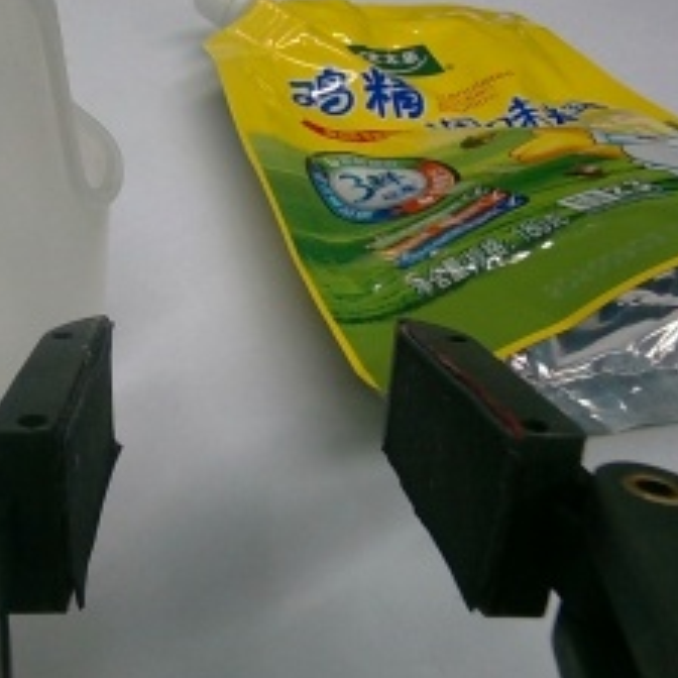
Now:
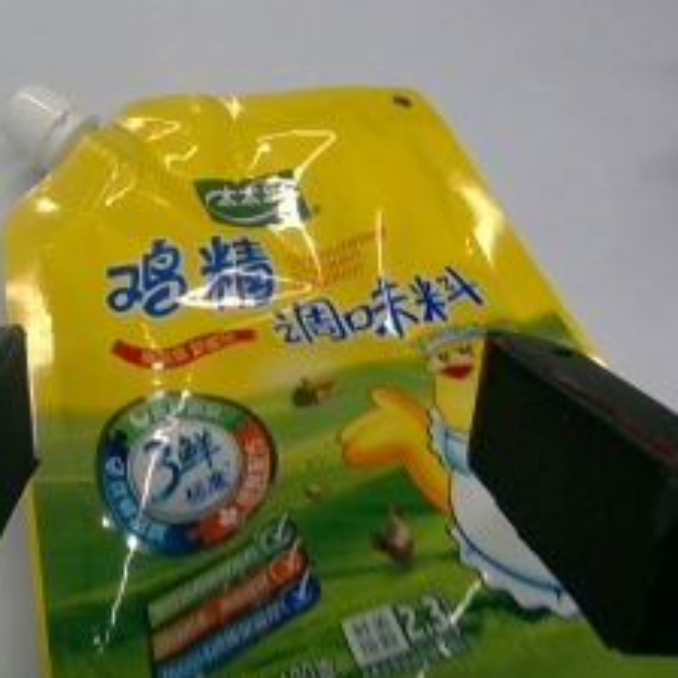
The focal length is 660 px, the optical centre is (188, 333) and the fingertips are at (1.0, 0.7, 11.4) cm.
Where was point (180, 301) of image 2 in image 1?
[349, 107]
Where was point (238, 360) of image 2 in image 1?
[405, 140]
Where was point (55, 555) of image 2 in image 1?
[291, 208]
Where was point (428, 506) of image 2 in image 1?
[608, 158]
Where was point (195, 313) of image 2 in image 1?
[362, 116]
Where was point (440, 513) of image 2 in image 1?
[619, 158]
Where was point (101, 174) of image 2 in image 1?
[278, 23]
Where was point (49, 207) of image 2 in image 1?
[241, 37]
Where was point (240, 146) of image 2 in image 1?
[381, 32]
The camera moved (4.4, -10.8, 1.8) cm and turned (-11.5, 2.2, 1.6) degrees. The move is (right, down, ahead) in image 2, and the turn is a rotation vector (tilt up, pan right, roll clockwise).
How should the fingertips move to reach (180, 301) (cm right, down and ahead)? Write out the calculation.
In image 1: (349, 107)
Lens distortion: small
Corrected for the turn = (349, 107) rotated by (11.5, -2.2, -1.6) degrees = (328, -56)
Shift in y = -56 − 301 = -357 px
Pixels from centre = -56 − 333 = -389 px
Depth = (focal length × move down − pixels from centre × move ahead) / shift = (660 × (-10.8) − (-389) × 1.8) / (-357) = (-7128 − (-700.2)) / (-357) = -6427.8 / (-357) = 18.0 cm
Right of the camera = (x − centre x) × depth / focal length = (180 − 188) × 18.0 / 660 = -0.2 cm
Down from the camera = (y − centre y) × depth / focal length = (301 − 333) × 18.0 / 660 = -0.9 cm
Offset = (right, down, depth) − fingertips = (-0.2, -0.9, 18.0) − (1.0, 0.7, 11.4) = (-1.2, -1.6, 6.6) cm
Is that point where the fingertips would close? no
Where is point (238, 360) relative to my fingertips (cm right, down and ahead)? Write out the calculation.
In image 1: (405, 140)
Lens distortion: small
Corrected for the turn = (405, 140) rotated by (11.5, -2.2, -1.6) degrees = (387, -18)
Shift in y = -18 − 360 = -378 px
Pixels from centre = -18 − 333 = -351 px
Depth = (focal length × move down − pixels from centre × move ahead) / shift = (660 × (-10.8) − (-351) × 1.8) / (-378) = (-7128 − (-631.8)) / (-378) = -6496.2 / (-378) = 17.2 cm
Right of the camera = (x − centre x) × depth / focal length = (238 − 188) × 17.2 / 660 = 1.3 cm
Down from the camera = (y − centre y) × depth / focal length = (360 − 333) × 17.2 / 660 = 0.7 cm
Offset = (right, down, depth) − fingertips = (1.3, 0.7, 17.2) − (1.0, 0.7, 11.4) = (0.3, 0.0, 5.8) cm
Is that point where the fingertips would close? no
